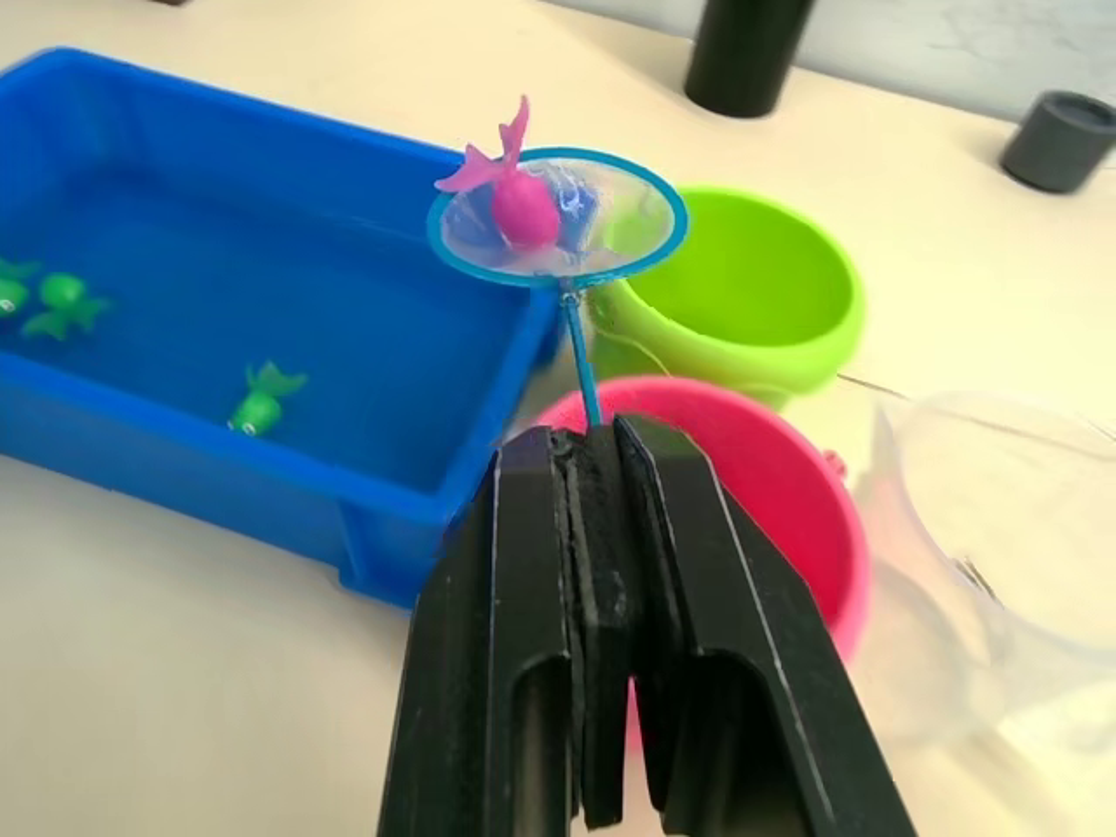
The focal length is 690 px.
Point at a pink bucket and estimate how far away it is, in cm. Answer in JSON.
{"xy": [789, 483], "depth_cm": 22.8}
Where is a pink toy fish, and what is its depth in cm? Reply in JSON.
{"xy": [525, 210], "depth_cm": 19.8}
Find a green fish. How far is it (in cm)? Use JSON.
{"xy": [63, 295], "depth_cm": 29.5}
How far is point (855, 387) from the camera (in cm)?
32.8
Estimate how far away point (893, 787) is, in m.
0.053
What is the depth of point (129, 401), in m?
0.221
